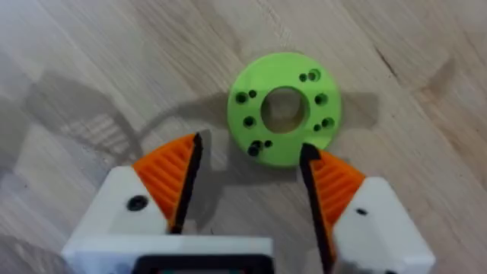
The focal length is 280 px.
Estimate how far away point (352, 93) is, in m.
0.231
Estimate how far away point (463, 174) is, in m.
0.241
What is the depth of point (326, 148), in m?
0.234
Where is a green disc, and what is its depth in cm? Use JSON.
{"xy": [284, 69], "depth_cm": 20.8}
